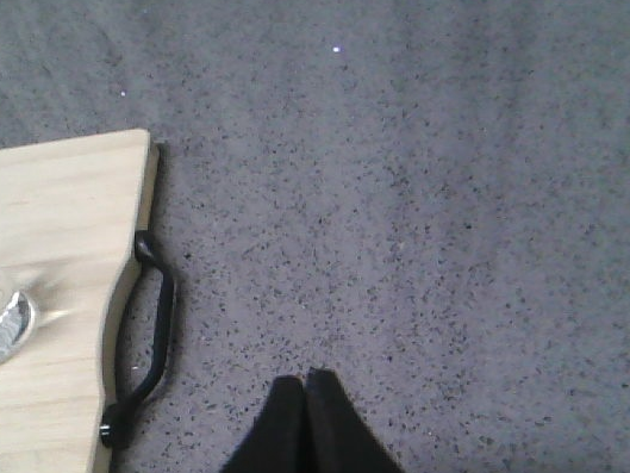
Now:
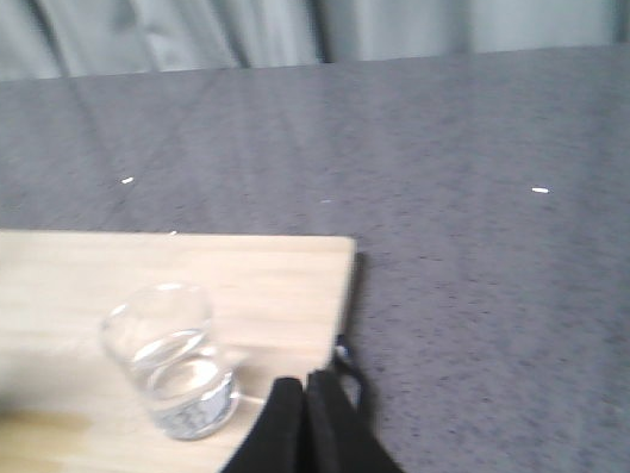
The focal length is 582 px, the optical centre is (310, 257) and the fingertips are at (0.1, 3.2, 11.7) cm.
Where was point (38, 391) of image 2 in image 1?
out of view
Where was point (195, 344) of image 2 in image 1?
out of view
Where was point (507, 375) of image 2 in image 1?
[305, 236]
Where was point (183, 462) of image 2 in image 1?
out of view
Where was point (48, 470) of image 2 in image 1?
out of view
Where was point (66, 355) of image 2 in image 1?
out of view
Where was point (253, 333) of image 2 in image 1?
[46, 247]
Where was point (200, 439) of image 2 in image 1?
out of view
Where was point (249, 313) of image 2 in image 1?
[42, 228]
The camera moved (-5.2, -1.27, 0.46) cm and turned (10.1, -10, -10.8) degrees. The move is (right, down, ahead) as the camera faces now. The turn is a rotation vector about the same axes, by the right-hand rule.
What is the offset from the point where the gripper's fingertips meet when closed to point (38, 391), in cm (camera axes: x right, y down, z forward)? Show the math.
Match in image 1: out of view, so can't triangulate
Depth ≈ 30.9 cm
Right of the camera ≈ -14.3 cm
Down from the camera ≈ 7.0 cm
Offset = (right, down, depth) − fingertips = (-14.3, 7.0, 30.9) − (0.1, 3.2, 11.7) = (-14.4, 3.8, 19.2) cm
Would the fingertips close on that exact spot? no
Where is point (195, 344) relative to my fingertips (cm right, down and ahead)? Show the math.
Match in image 1: out of view, so can't triangulate
Depth ≈ 27.2 cm
Right of the camera = (x − centre x) × depth / focal length = (195 − 310) × 27.2 / 582 = -5.4 cm
Down from the camera = (y − centre y) × depth / focal length = (344 − 257) × 27.2 / 582 = 4.1 cm
Offset = (right, down, depth) − fingertips = (-5.4, 4.1, 27.2) − (0.1, 3.2, 11.7) = (-5.5, 0.9, 15.5) cm
Would the fingertips close on that exact spot? no
